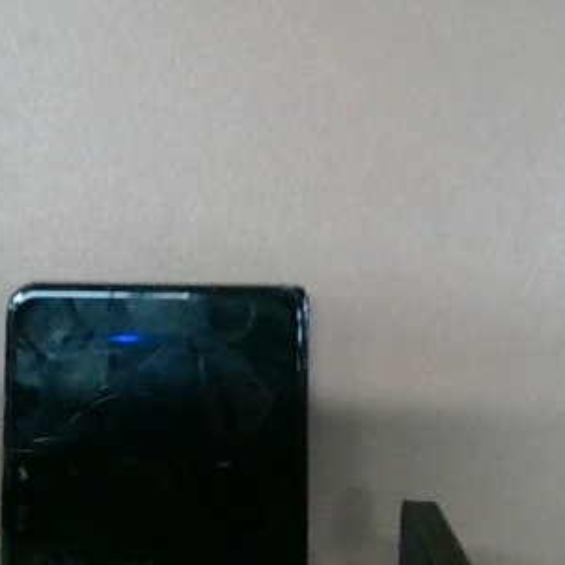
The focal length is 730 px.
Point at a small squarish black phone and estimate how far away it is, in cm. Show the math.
Position in the image: (155, 511)
Edge pixels: (4, 484), (306, 484)
Apparent span = 306 - 4 = 302 px
Physical span ≈ 6.5 cm
Distance = focal length × physical span / apparent span = 730 × 6.5 / 302 = 15.7 cm
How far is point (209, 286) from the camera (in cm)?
16.3
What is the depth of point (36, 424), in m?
0.155
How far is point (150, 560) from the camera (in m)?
0.155
